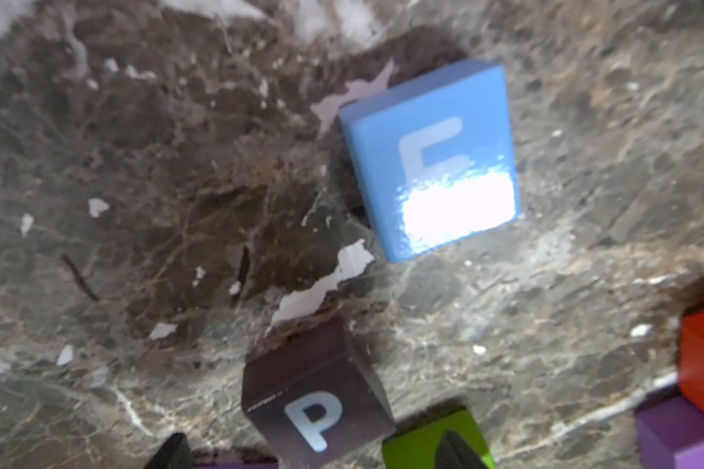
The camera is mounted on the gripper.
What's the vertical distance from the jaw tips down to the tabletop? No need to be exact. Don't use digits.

Two centimetres.

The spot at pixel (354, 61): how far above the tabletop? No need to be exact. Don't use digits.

Zero centimetres.

